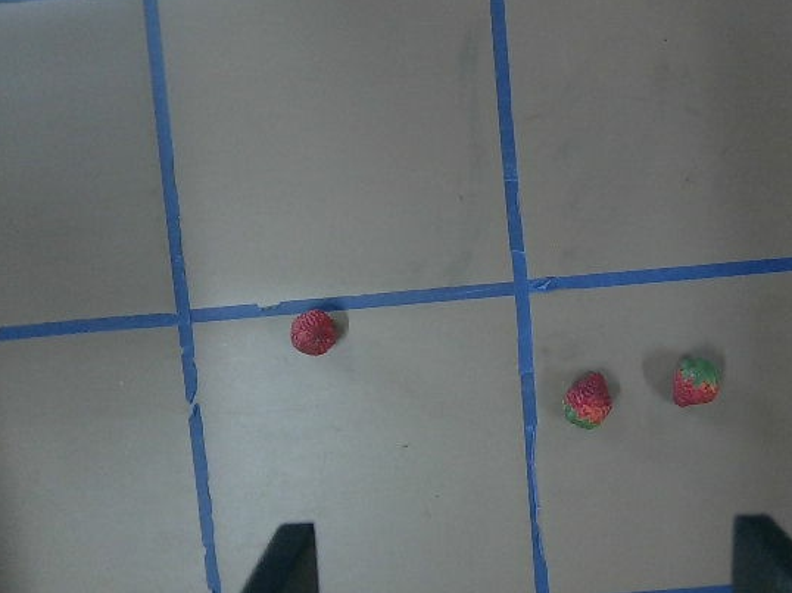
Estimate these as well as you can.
For the fingertips to be even with the strawberry at (x=697, y=378), the arm must advance 30.7 cm.
The left-right offset of the strawberry at (x=697, y=378) with respect to the end effector is 14.1 cm to the right.
